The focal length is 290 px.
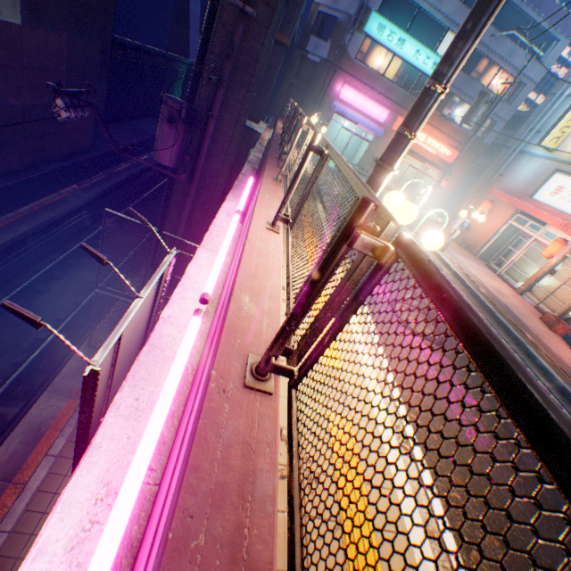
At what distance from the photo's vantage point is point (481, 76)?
77.4 feet

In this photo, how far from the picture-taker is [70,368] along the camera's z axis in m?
8.20

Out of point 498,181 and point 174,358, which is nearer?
point 174,358

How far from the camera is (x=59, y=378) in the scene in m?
7.88

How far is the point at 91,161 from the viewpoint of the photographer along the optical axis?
18.2 m

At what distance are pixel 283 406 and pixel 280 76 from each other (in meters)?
61.6

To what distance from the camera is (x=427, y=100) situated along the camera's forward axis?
2717mm

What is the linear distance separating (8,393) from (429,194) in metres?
22.4

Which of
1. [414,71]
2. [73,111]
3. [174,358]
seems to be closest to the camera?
[174,358]

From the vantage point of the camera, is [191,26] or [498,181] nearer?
[498,181]

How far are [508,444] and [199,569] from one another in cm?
551

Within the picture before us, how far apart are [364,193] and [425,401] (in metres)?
4.04

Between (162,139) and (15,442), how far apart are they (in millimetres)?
8096

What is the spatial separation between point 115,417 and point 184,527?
1209mm

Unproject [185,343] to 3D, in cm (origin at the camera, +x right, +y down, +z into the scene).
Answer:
(-75, 43, 212)

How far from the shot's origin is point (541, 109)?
53.1ft

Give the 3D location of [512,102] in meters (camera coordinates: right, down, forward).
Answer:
(19.17, -15.48, 24.11)

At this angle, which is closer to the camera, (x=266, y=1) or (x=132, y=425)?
(x=132, y=425)

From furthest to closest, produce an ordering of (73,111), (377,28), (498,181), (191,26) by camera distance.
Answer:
(191,26)
(377,28)
(498,181)
(73,111)

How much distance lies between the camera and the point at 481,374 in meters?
0.70

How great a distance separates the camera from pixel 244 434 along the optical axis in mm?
1566

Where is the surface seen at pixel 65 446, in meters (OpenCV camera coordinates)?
(-5.25, 3.84, 6.81)

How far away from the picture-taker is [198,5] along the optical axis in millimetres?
40812
